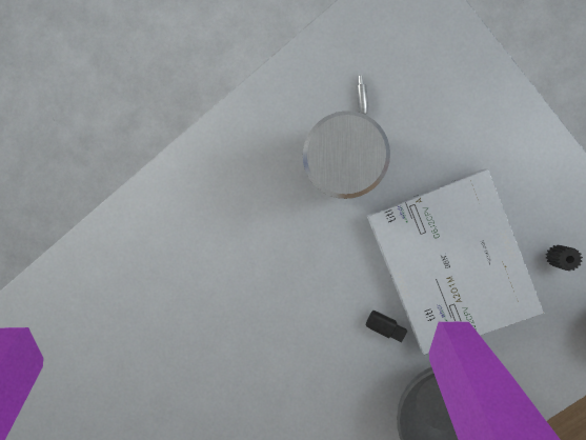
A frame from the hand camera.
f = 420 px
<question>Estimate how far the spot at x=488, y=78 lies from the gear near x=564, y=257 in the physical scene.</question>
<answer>20.0 cm.</answer>
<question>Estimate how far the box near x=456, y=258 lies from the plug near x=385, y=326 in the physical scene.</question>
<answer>10.4 cm.</answer>
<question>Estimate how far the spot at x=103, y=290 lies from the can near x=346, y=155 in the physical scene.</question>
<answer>33.7 cm.</answer>
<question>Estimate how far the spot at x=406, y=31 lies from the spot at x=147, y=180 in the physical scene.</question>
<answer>32.9 cm.</answer>
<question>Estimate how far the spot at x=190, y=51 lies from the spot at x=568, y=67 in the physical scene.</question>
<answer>93.7 cm.</answer>
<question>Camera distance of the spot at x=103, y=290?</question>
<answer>49.5 cm.</answer>
